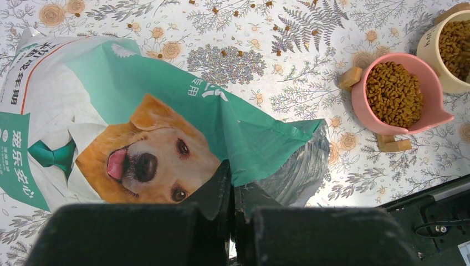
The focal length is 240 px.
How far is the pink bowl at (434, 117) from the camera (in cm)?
35.3
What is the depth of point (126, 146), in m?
0.182
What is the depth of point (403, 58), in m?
0.367
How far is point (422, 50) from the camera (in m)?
0.393
